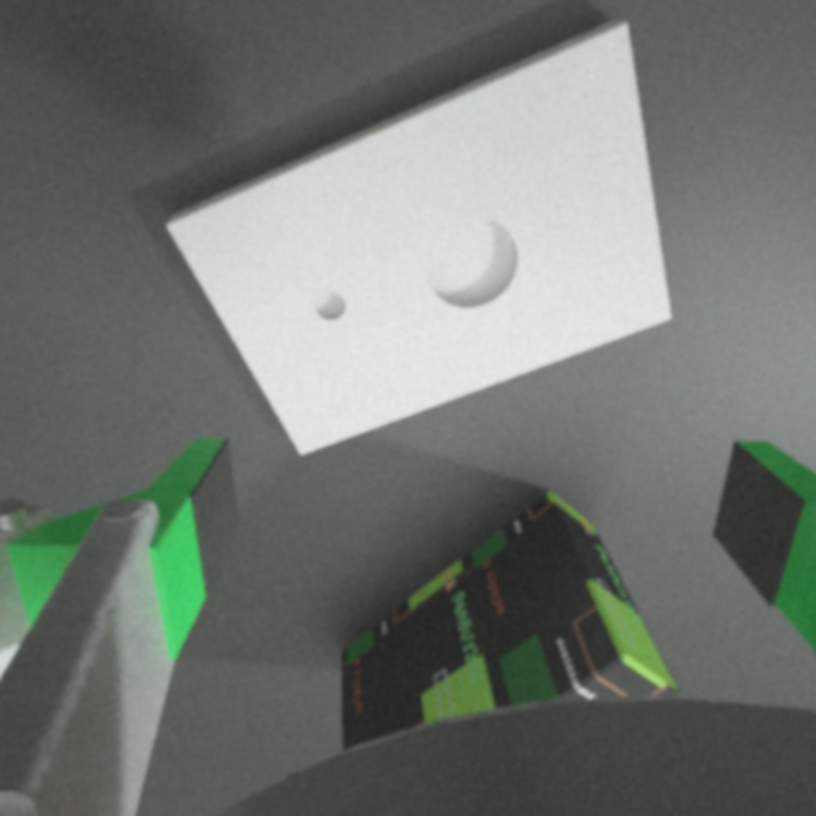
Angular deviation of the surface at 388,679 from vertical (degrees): 0°
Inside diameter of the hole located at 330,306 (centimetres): 0.8 centimeters
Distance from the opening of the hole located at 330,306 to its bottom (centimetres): 0.4 centimeters
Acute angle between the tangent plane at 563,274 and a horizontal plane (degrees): 0°
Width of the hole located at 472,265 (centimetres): 2.3 centimeters
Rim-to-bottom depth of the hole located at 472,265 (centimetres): 0.5 centimeters
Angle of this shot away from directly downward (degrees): 32°
